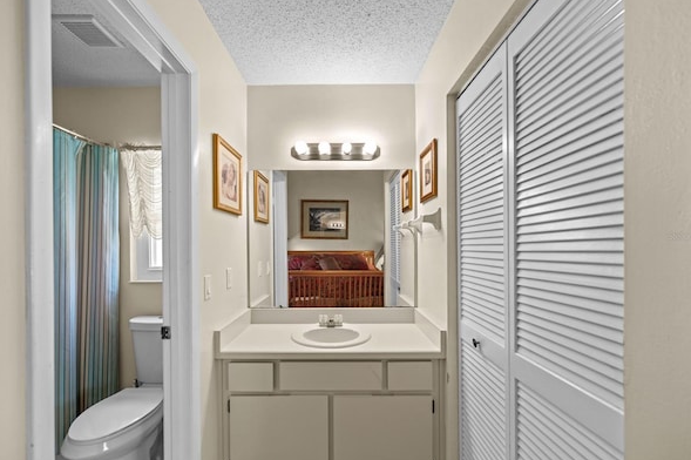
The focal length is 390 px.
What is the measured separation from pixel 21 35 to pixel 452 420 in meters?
2.14

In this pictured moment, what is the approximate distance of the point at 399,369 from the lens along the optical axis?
197 centimetres

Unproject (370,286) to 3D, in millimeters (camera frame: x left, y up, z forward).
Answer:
(-162, -380, 2588)

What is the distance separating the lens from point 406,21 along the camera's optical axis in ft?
6.18

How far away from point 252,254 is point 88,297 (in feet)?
3.38

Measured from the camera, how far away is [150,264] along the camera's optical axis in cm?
267

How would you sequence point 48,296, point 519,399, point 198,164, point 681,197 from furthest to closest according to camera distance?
point 198,164 → point 519,399 → point 48,296 → point 681,197

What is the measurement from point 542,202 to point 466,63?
79 centimetres

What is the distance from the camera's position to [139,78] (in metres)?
2.50

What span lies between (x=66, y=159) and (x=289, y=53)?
1431mm

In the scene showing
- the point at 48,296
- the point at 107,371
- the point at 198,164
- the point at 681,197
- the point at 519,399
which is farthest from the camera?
the point at 107,371

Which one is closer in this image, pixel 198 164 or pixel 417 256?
pixel 198 164

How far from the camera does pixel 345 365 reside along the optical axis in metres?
1.96

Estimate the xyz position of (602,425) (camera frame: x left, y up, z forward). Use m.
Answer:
(-0.56, -0.43, 0.86)

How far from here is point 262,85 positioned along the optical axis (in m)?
2.56

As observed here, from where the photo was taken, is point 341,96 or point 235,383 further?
point 341,96

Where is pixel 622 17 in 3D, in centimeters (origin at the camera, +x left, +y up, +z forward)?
(-56, 43, 82)

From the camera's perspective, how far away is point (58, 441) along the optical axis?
2158 mm

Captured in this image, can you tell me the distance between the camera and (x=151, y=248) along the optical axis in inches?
106

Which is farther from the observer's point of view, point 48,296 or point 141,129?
point 141,129

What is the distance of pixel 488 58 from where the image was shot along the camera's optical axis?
1.51 metres

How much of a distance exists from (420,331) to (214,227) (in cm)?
134

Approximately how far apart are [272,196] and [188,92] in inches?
42.5
